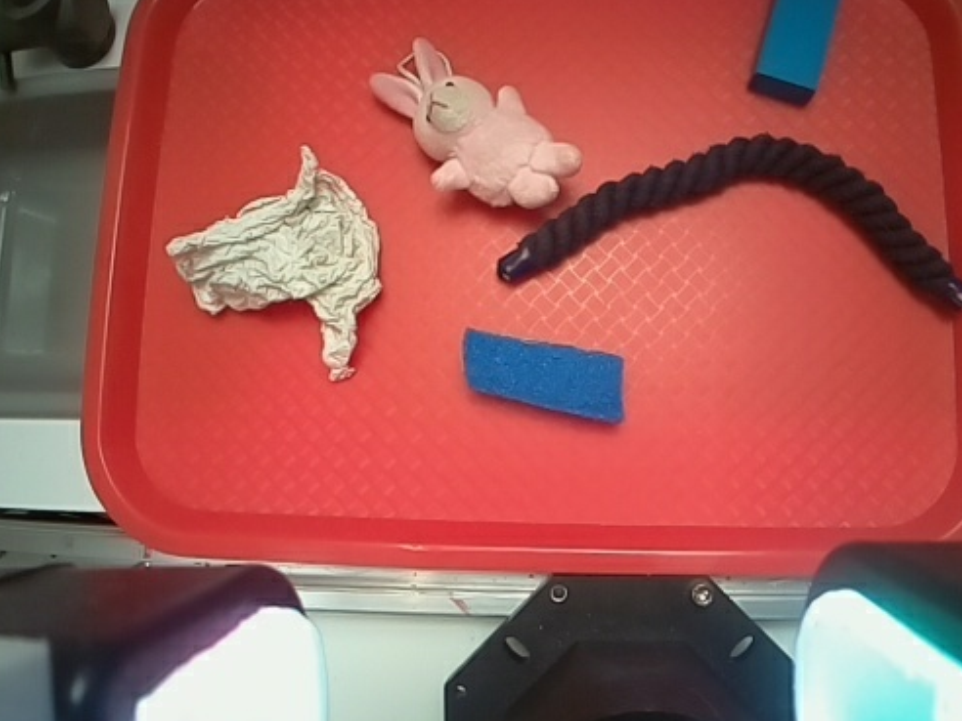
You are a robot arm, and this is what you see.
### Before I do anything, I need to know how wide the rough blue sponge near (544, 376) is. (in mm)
28 millimeters.

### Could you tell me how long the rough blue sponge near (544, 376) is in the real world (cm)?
6.7 centimeters.

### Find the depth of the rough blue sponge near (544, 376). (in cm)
27.0 centimeters.

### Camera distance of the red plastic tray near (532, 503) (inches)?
10.9 inches.

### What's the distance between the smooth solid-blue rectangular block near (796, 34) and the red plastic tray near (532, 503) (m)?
0.248 meters.

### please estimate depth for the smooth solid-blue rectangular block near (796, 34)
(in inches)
11.5 inches.

